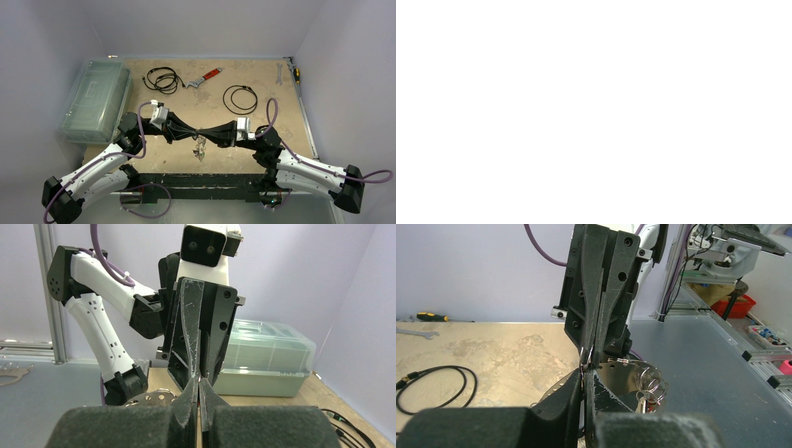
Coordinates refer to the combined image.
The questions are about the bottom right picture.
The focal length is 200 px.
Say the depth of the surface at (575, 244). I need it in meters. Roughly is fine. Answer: 0.19 m
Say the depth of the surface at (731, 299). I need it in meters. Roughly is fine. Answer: 1.80 m
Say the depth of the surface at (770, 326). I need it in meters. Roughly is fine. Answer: 2.50 m
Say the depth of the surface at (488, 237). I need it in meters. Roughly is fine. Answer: 0.61 m
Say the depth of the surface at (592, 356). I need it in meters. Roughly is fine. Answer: 0.14 m
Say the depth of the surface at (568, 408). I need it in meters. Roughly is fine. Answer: 0.08 m
